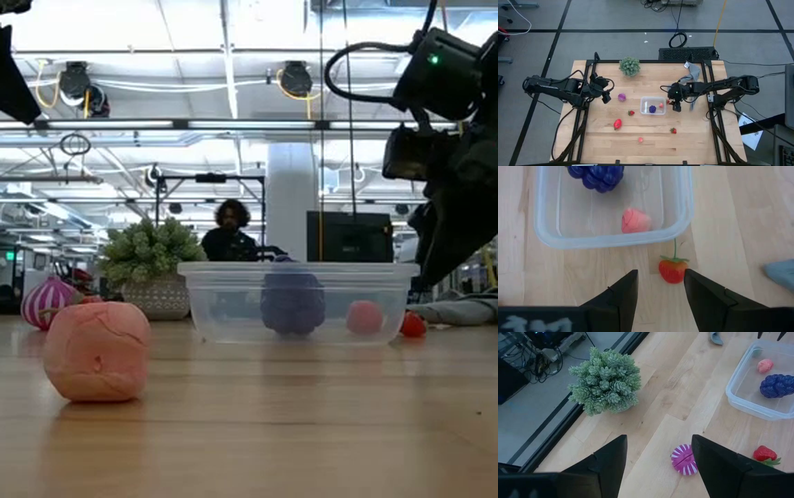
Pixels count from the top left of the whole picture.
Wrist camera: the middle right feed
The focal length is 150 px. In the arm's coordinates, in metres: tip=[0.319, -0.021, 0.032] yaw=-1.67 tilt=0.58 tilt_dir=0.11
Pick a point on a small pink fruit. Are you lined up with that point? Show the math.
Small pink fruit: at (635, 220)
Spot straight below the gripper: (662, 276)
Gap right in the picture ≈ -0.021 m
Gap up in the picture ≈ 0.047 m
Picture right, in the arm's axes = (cos(yaw), sin(yaw)) = (cos(-1.67), sin(-1.67)) = (-0.099, -0.995)
Picture up, in the arm's axes = (-sin(yaw), cos(yaw)) = (0.995, -0.099)
Move = gap right * picture right + gap up * picture up = -0.021 * (-0.099, -0.995) + 0.047 * (0.995, -0.099) = (0.049, 0.016) m
New position = tip + move = (0.319, -0.021) + (0.049, 0.016) = (0.368, -0.005) m
Length of the move = sqrt(0.049^2 + 0.016^2) = 0.052 m
Lined up (within 0.02 m)? 0.052 >= 0.02, so no
